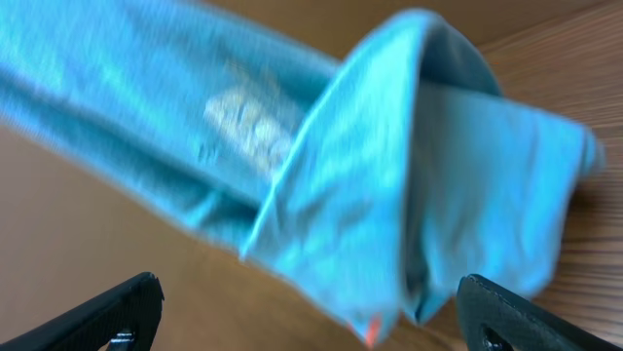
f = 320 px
| the surface at [193, 283] observed depth | 73.7 centimetres |
| greater camera distance (the surface at [177, 267], the surface at [590, 224]) | the surface at [177, 267] |
| depth at the surface at [547, 293] | 25.1 centimetres |
| the surface at [80, 257]/the surface at [491, 62] closer to camera | the surface at [491, 62] |
